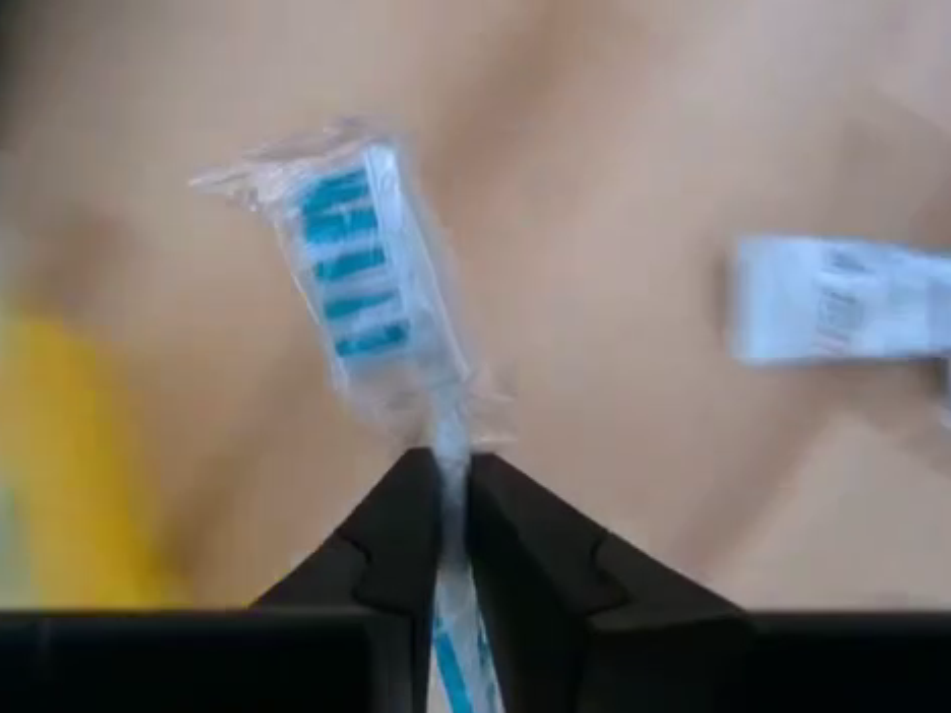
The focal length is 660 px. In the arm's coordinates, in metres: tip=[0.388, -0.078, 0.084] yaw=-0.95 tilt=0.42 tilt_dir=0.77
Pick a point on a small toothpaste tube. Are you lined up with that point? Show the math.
Small toothpaste tube: pixel (842, 297)
Where the gripper would land: (448, 455)
Gap right in the picture ≈ 0.105 m
Gap up in the picture ≈ 0.043 m
Picture right, in the arm's axes = (cos(yaw), sin(yaw)) = (cos(-0.95), sin(-0.95)) = (0.582, -0.813)
Picture up, in the arm's axes = (-sin(yaw), cos(yaw)) = (0.813, 0.582)
Move = gap right × picture right + gap up × picture up = 0.105 × (0.582, -0.813) + 0.043 × (0.813, 0.582) = (0.096, -0.060) m
New position = tip + move = (0.388, -0.078) + (0.096, -0.060) = (0.484, -0.138) m
Length of the move = √(0.096² + (-0.060)²) = 0.113 m
Lined up (within 0.02 m)? 0.113 ≥ 0.02, so no
